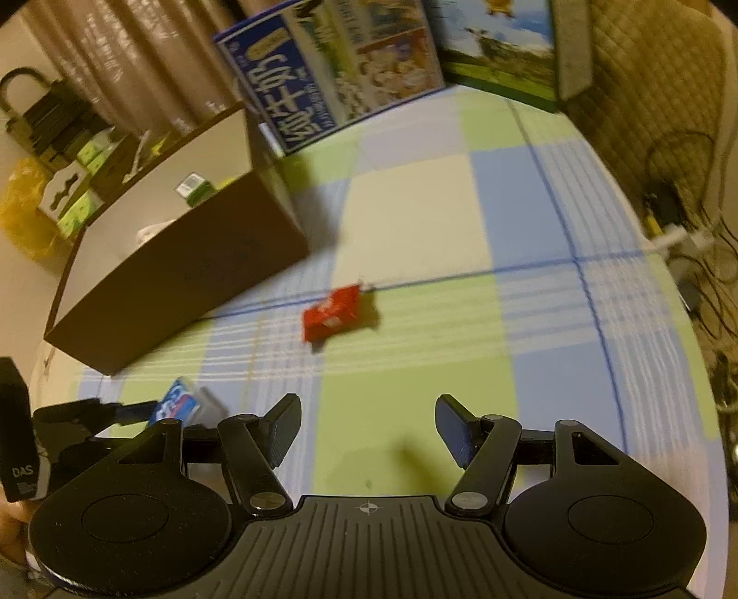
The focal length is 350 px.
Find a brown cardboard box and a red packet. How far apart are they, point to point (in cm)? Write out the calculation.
Brown cardboard box: at (119, 300), depth ≈ 29.6 cm
Red packet: at (329, 317), depth ≈ 27.8 cm
Difference in the image plane ≈ 23.3 cm
Depth difference = 29.6 - 27.8 = 1.8 cm
Distance = sqrt(difference in the image plane^2 + depth difference^2) = sqrt(23.3^2 + 1.8^2) = 23.4 cm
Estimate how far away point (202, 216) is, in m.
0.269
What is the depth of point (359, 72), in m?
0.403
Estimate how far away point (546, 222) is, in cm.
28.2
